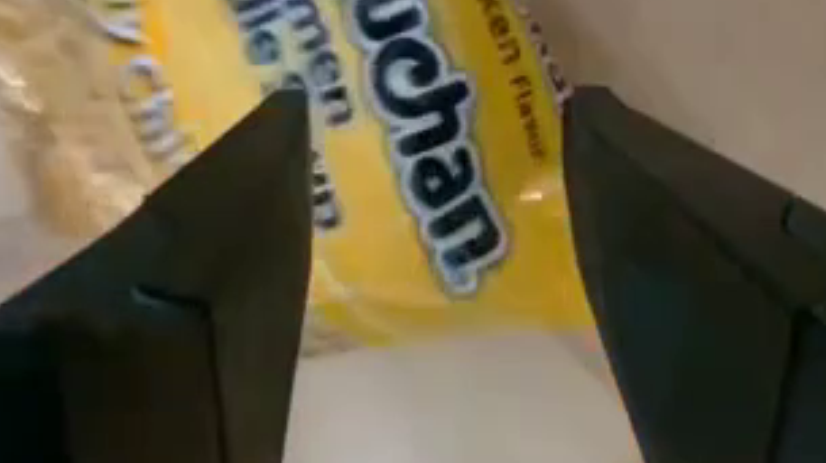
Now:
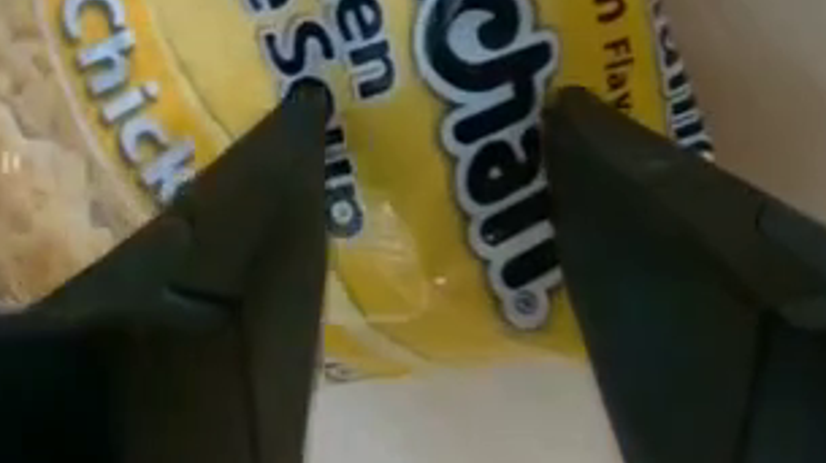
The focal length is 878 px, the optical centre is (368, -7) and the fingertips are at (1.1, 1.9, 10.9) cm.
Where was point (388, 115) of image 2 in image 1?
[351, 138]
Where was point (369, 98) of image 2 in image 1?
[337, 126]
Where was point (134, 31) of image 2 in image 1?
[172, 88]
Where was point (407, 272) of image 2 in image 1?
[373, 258]
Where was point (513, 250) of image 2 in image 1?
[454, 241]
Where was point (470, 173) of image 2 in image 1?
[412, 182]
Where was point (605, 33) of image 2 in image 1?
[509, 72]
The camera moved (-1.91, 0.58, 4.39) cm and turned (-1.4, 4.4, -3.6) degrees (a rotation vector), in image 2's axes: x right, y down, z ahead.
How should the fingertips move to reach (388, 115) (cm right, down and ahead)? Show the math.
Same point in image 1: (351, 138)
Lens distortion: small
Corrected for the turn = (351, 138) rotated by (1.4, -4.4, 3.6) degrees = (275, 113)
Shift in x = 275 - 388 = -113 px
Pixels from centre = 275 - 368 = -93 px
Depth = (focal length * move right - pixels from centre * move ahead) / shift = (878 * (-1.91) - (-93) * 4.39) / (-113) = (-1676.98 - (-408.27)) / (-113) = -1268.71 / (-113) = 11.2 cm
Right of the camera = (x - centre x) * depth / focal length = (388 - 368) * 11.2 / 878 = 0.3 cm
Down from the camera = (y - centre y) * depth / focal length = (115 - (-7)) * 11.2 / 878 = 1.6 cm
From the fingertips = (right, down, depth) - fingertips = (0.3, 1.6, 11.2) - (1.1, 1.9, 10.9) = (-0.8, -0.3, 0.3) cm
Would closing now pinch that exact spot? yes
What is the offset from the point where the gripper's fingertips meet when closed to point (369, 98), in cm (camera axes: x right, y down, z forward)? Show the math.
Same point in image 1: (337, 126)
Lens distortion: small
Corrected for the turn = (337, 126) rotated by (1.4, -4.4, 3.6) degrees = (262, 101)
Shift in x = 262 - 369 = -107 px
Pixels from centre = 262 - 368 = -106 px
Depth = (focal length * move right - pixels from centre * move ahead) / shift = (878 * (-1.91) - (-106) * 4.39) / (-107) = (-1676.98 - (-465.34)) / (-107) = -1211.64 / (-107) = 11.3 cm
Right of the camera = (x - centre x) * depth / focal length = (369 - 368) * 11.3 / 878 = 0.0 cm
Down from the camera = (y - centre y) * depth / focal length = (98 - (-7)) * 11.3 / 878 = 1.4 cm
From the fingertips = (right, down, depth) - fingertips = (0.0, 1.4, 11.3) - (1.1, 1.9, 10.9) = (-1.1, -0.5, 0.4) cm
Would closing now pinch that exact spot? maybe
